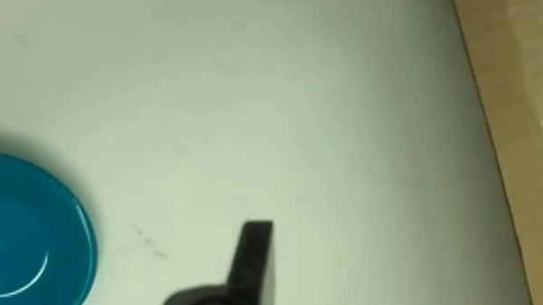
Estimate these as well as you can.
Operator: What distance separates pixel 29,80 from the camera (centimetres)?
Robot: 32.1
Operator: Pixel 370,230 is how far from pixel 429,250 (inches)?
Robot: 1.4
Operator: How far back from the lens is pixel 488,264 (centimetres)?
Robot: 35.3
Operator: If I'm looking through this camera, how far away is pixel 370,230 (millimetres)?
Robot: 345
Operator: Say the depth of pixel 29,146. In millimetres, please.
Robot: 327
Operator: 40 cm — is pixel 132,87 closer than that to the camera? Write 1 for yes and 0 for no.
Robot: 1
